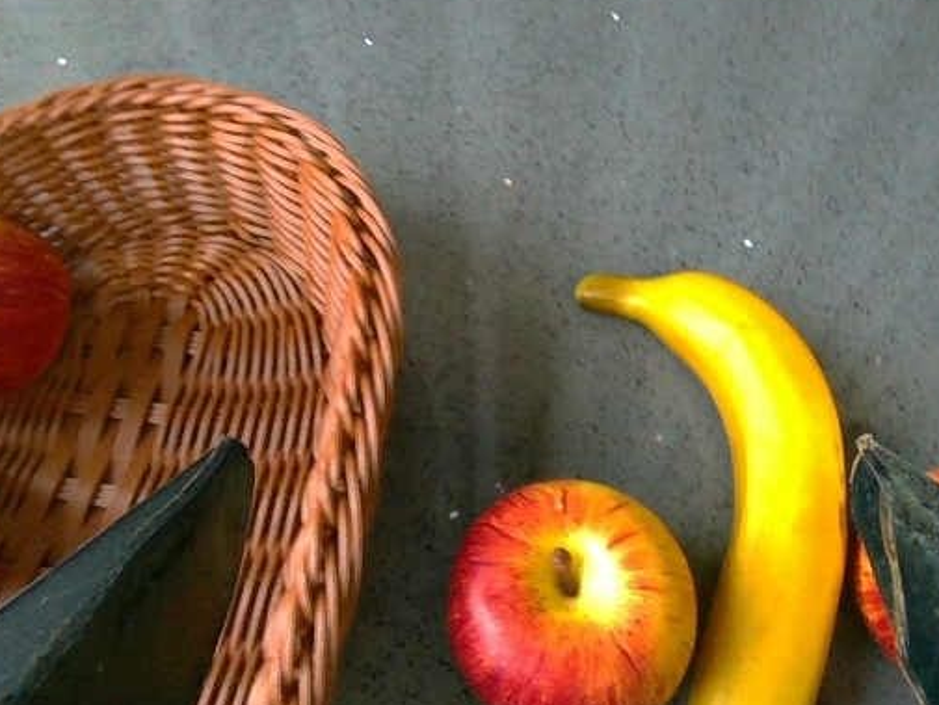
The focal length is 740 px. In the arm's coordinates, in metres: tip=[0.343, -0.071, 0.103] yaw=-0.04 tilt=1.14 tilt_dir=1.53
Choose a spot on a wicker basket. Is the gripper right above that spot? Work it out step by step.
Wicker basket: pixel (222, 235)
Spot straight below the gripper: (499, 645)
Gap right in the image ≈ -0.123 m
Gap up in the image ≈ 0.180 m
Image right, in the arm's axes = (cos(yaw), sin(yaw)) = (cos(-0.04), sin(-0.04)) = (0.999, -0.040)
Image up, in the arm's axes = (-sin(yaw), cos(yaw)) = (0.040, 0.999)
Move = gap right · image right + gap up · image up = -0.123 · (0.999, -0.040) + 0.180 · (0.040, 0.999) = (-0.116, 0.185) m
Goal = tip + move = (0.343, -0.071) + (-0.116, 0.185) = (0.227, 0.114) m
Length of the move = √((-0.116)² + 0.185²) = 0.218 m
Lined up (within 0.02 m)? 0.218 ≥ 0.02, so no
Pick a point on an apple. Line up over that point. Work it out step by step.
Apple: pixel (573, 611)
Spot straight below the gripper: (499, 645)
Gap right in the image ≈ 0.021 m
Gap up in the image ≈ 0.010 m
Image right, in the arm's axes = (cos(yaw), sin(yaw)) = (cos(-0.04), sin(-0.04)) = (0.999, -0.040)
Image up, in the arm's axes = (-sin(yaw), cos(yaw)) = (0.040, 0.999)
Move = gap right · image right + gap up · image up = 0.021 · (0.999, -0.040) + 0.010 · (0.040, 0.999) = (0.021, 0.009) m
Goal = tip + move = (0.343, -0.071) + (0.021, 0.009) = (0.364, -0.062) m
Length of the move = √(0.021² + 0.009²) = 0.023 m
Lined up to begin with (within 0.02 m)? 0.023 ≥ 0.02, so no
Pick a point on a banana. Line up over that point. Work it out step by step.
Banana: pixel (770, 624)
Spot straight below the gripper: (499, 645)
Gap right in the image ≈ 0.083 m
Gap up in the image ≈ 0.011 m
Image right, in the arm's axes = (cos(yaw), sin(yaw)) = (cos(-0.04), sin(-0.04)) = (0.999, -0.040)
Image up, in the arm's axes = (-sin(yaw), cos(yaw)) = (0.040, 0.999)
Move = gap right · image right + gap up · image up = 0.083 · (0.999, -0.040) + 0.011 · (0.040, 0.999) = (0.083, 0.008) m
Goal = tip + move = (0.343, -0.071) + (0.083, 0.008) = (0.426, -0.063) m
Length of the move = √(0.083² + 0.008²) = 0.083 m
Lined up to begin with (within 0.02 m)? 0.083 ≥ 0.02, so no
